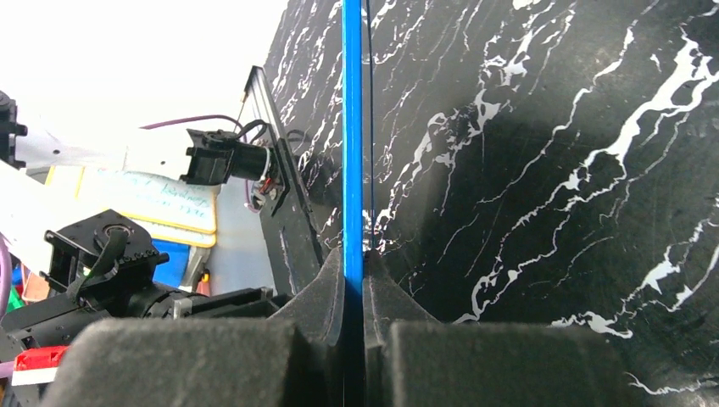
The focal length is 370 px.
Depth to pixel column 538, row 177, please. 23.6 centimeters.
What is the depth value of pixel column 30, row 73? 70.3 centimeters.
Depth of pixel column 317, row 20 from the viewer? 58.8 centimeters.
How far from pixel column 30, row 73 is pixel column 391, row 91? 75.3 centimeters.
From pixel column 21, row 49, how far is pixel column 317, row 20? 56.2 centimeters.
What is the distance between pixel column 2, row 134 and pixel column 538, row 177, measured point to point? 53.3 centimeters.
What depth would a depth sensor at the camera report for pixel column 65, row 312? 26.8 centimeters.
